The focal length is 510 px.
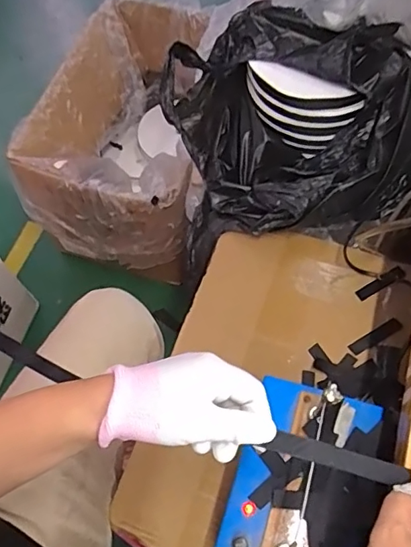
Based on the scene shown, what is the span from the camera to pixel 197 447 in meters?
0.37

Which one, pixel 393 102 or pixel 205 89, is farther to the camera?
pixel 205 89

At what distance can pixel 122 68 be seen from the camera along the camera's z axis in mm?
1229

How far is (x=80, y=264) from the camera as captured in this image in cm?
132.8

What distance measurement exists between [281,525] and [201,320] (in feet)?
0.93

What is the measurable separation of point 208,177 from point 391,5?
0.32 m

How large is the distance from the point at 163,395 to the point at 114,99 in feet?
3.31

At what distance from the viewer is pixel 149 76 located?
1.28 meters

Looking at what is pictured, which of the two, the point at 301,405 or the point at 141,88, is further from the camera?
the point at 141,88

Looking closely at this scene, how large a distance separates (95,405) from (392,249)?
526mm

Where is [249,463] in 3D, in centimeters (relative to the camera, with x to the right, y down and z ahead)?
(4.0, 17.3, 45.4)

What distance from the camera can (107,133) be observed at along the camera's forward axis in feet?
3.94

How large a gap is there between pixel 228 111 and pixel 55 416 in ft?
1.84

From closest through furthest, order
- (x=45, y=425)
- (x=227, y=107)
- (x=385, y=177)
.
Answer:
(x=45, y=425), (x=385, y=177), (x=227, y=107)

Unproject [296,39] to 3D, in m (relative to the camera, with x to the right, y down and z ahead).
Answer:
(0.123, -0.314, 0.720)

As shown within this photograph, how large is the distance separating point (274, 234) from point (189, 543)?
39.6 cm

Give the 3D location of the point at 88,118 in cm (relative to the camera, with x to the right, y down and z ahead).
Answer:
(-24.4, -32.4, 112.6)

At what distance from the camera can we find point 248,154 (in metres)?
0.75

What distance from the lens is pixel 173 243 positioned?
102.2 centimetres

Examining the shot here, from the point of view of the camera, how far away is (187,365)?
36.0 centimetres

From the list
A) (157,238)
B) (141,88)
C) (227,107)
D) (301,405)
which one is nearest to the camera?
(301,405)

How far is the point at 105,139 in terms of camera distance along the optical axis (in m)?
1.21

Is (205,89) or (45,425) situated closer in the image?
(45,425)
